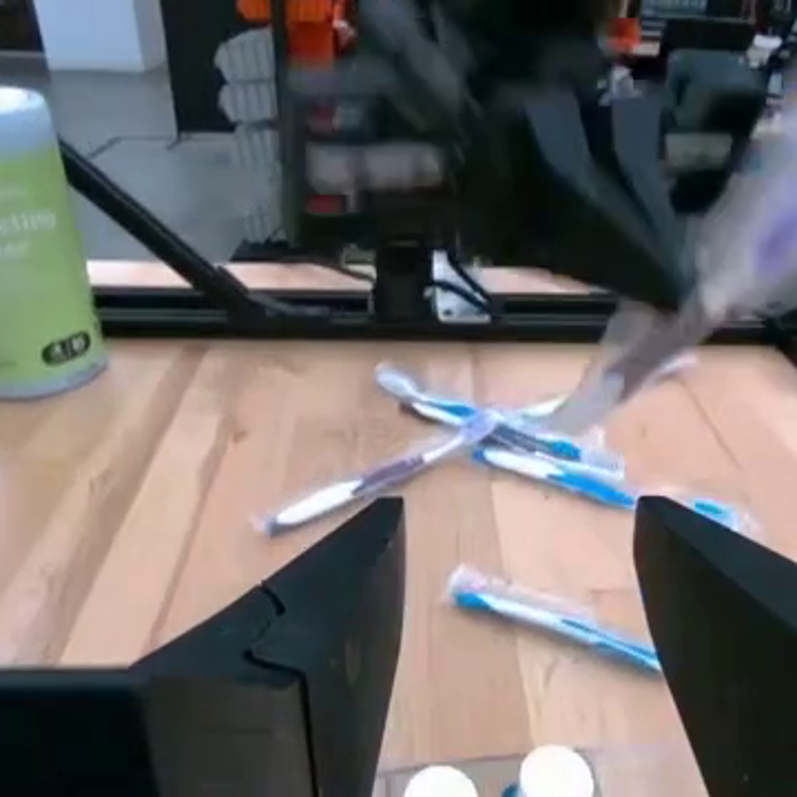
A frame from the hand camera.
Question: How far are the tips of the gripper jaws from the toothbrush at (x=399, y=468) (cm)?
Answer: 38.3cm

